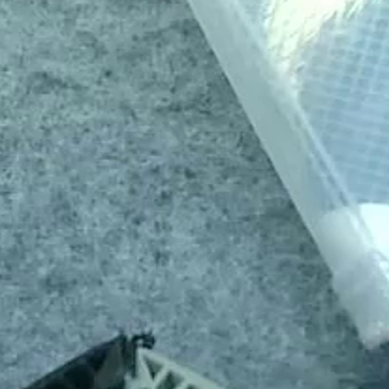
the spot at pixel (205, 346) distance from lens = 139 millimetres
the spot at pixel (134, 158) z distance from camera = 145 millimetres
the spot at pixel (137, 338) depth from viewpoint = 140 millimetres
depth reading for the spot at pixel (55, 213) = 146 millimetres
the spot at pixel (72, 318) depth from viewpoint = 143 millimetres
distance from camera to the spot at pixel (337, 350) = 136 millimetres
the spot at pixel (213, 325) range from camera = 139 millimetres
